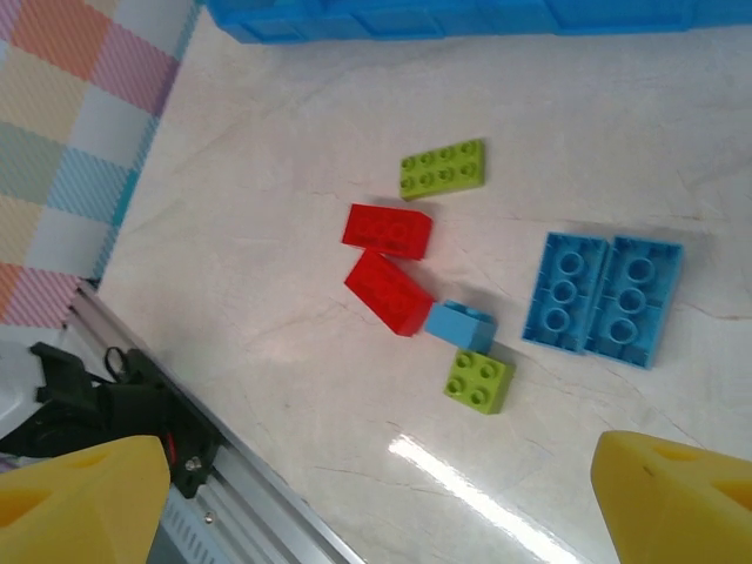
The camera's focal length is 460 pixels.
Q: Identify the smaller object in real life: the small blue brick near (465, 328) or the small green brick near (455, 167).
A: small blue brick
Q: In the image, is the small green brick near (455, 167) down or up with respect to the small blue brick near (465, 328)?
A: up
